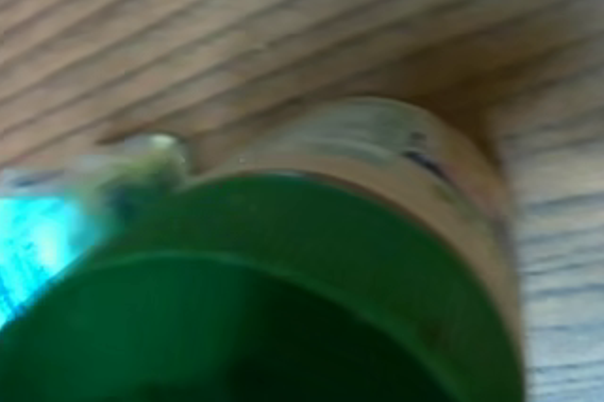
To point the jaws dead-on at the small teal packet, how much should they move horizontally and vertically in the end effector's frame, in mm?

left by 59 and up by 11

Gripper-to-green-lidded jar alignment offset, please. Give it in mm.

left by 7 and up by 28

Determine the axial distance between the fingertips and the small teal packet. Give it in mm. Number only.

18

